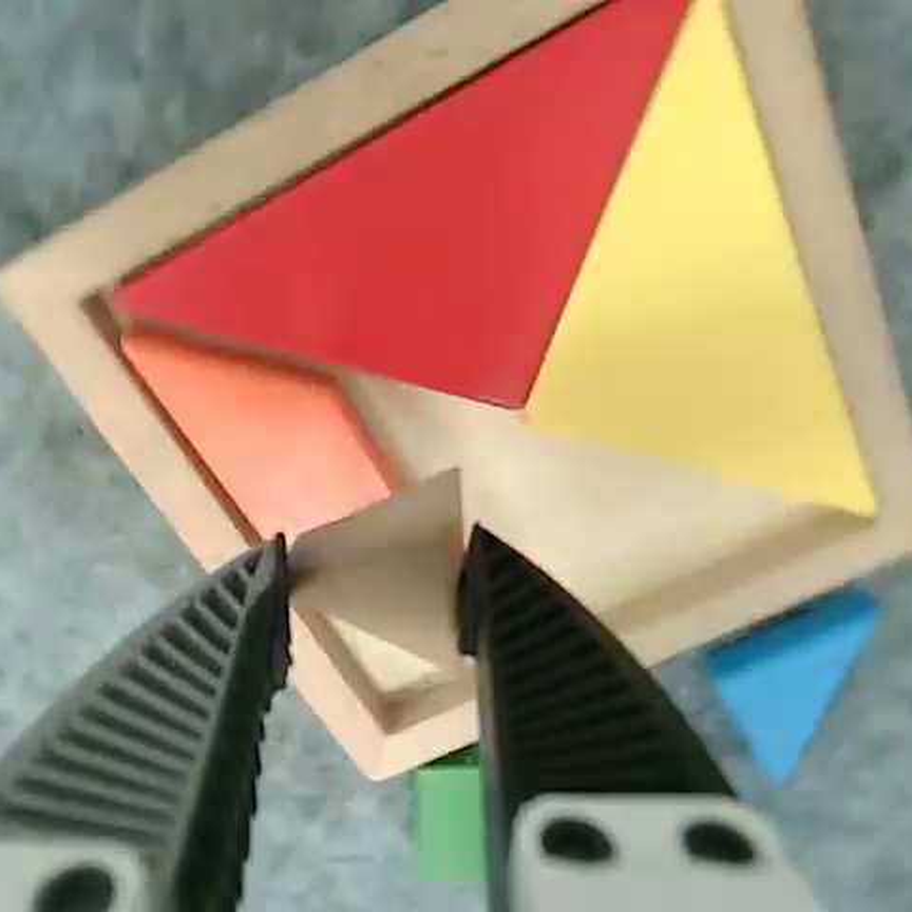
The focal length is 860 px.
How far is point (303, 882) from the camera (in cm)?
21.3
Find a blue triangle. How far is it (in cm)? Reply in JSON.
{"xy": [778, 675], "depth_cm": 17.6}
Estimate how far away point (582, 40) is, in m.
0.123
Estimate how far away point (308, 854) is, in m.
0.208
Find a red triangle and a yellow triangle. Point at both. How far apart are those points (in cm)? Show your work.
Red triangle: at (418, 261), depth ≈ 13.6 cm
Yellow triangle: at (688, 360), depth ≈ 14.6 cm
Offset across the image ≈ 4.8 cm
Depth offset = 14.6 - 13.6 = 1.0 cm
Distance = √(offset across the image² + depth offset²) = √(4.8² + 1.0²) = 4.9 cm
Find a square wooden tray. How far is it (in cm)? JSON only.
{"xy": [684, 559], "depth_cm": 16.9}
